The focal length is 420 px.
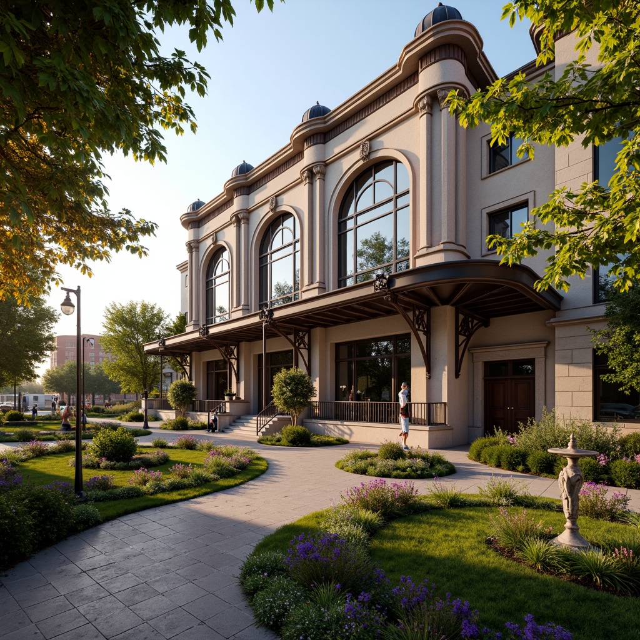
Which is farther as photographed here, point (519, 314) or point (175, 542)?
point (519, 314)

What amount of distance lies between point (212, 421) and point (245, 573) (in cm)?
1825

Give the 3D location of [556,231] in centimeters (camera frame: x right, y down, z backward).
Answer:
(360, -135, -636)

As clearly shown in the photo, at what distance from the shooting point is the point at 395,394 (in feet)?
57.7

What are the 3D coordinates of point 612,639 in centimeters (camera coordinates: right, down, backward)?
(256, 279, -366)

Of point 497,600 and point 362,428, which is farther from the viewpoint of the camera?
point 362,428

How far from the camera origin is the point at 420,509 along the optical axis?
738cm

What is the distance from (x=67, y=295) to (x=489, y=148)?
15303 millimetres

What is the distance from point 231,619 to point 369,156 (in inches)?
727

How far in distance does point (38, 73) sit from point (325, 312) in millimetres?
13945

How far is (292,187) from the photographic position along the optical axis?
23.6 m

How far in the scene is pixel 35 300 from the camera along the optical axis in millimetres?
28500

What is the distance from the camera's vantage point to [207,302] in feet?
104

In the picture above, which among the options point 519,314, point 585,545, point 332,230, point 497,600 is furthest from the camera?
point 332,230

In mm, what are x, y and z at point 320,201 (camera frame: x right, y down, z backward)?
(16, -5974, -21062)

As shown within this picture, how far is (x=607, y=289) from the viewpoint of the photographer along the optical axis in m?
12.1

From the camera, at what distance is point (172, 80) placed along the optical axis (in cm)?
592

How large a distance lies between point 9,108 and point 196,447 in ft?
42.6

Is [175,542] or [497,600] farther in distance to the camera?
[175,542]

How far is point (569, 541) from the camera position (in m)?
5.29

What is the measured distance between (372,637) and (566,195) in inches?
250

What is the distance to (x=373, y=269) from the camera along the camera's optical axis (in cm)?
1888

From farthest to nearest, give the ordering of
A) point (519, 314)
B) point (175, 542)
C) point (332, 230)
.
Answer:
point (332, 230) → point (519, 314) → point (175, 542)
